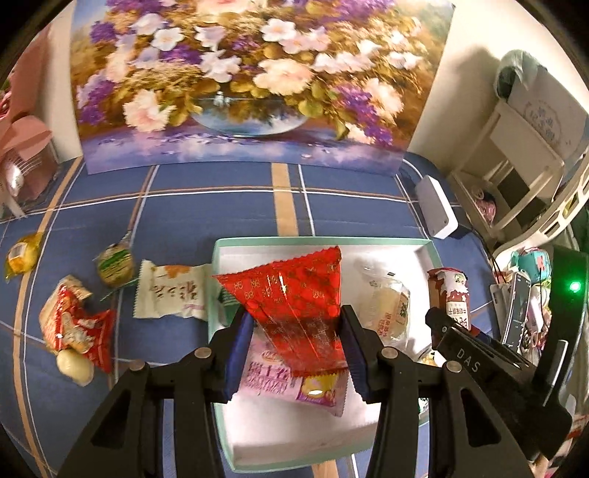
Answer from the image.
How far back from the lens is the surface at (194,305), in millimetres? Digits only.
201

How far back from the lens is the surface at (109,182), in millimetres? Digits only.
271

How far back from the lens is the surface at (339,332), in millimetres? Digits only.
115

How far back from the lens is the surface at (327,91), in millimetres? Digits only.
261

How far back from the lens is the surface at (214,210), in millimetres? Digits only.
279

